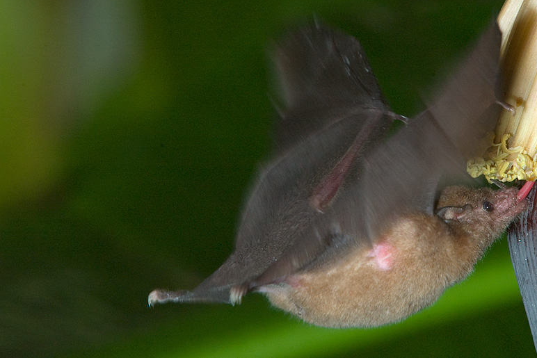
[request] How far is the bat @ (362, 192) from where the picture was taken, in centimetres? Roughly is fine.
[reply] That's 20cm.
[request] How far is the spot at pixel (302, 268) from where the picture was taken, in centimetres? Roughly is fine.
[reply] That's 21cm.
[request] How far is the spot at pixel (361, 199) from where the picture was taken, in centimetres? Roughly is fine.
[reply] That's 20cm.
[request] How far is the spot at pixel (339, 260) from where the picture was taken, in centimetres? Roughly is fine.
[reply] That's 21cm.
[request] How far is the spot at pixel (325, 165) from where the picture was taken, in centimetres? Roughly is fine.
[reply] That's 22cm.
